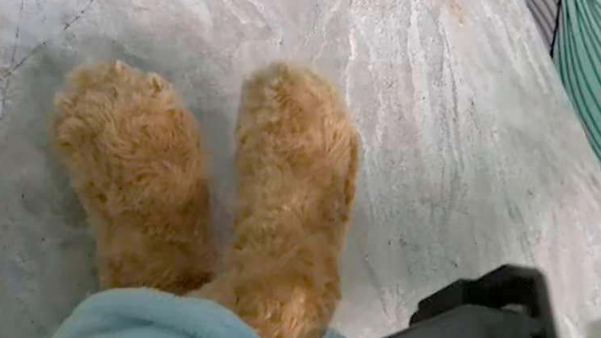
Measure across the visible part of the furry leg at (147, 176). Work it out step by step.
True size ≈ 5.5 cm
Opposite edges: (75, 190), (205, 165)
Size in the image = √((205 - 75)² + (190 - 165)²) = 132 px
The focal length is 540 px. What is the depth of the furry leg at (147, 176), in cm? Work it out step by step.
Depth = focal length × true size / size in the image = 540 × 5.5 / 132 = 22.5 cm
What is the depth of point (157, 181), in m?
0.230
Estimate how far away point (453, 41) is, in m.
0.494
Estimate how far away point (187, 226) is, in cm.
23.8
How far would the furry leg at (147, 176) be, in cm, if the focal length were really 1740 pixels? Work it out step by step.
Depth = focal length × true size / size in the image = 1740 × 5.5 / 132 = 72.5 cm
